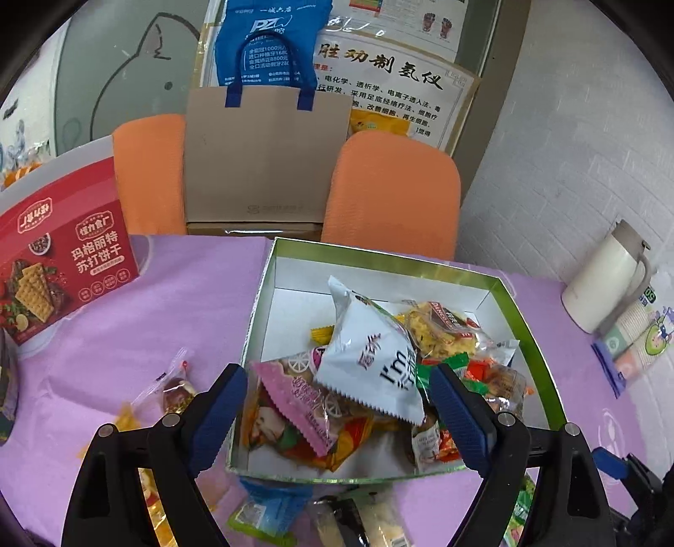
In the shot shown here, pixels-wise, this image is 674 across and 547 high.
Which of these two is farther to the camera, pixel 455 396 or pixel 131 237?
pixel 131 237

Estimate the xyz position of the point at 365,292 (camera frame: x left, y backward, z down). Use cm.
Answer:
(-3.0, -29.2, -0.4)

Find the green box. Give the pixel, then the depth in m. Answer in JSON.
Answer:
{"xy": [535, 362], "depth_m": 0.206}

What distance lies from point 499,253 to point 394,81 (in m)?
0.690

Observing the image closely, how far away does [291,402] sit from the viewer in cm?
14.6

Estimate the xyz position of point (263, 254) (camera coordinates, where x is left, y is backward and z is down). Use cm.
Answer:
(9.7, -32.4, -5.3)

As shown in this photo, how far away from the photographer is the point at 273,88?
45.0 cm

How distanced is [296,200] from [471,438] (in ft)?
2.245

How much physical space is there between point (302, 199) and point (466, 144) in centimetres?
68.4

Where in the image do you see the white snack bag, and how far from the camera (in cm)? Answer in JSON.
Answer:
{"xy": [371, 362], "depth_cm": 13.1}

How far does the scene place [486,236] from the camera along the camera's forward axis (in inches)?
33.14

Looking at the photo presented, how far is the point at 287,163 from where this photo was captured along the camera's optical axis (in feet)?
1.920

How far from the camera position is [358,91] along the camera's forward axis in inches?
25.67

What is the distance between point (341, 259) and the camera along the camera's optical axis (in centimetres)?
26.3

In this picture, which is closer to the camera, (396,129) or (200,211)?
(200,211)

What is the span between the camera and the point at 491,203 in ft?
2.626

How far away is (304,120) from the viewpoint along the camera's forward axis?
1.714 ft

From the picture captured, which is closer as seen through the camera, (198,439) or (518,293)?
(198,439)

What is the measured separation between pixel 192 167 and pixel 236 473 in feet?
2.225
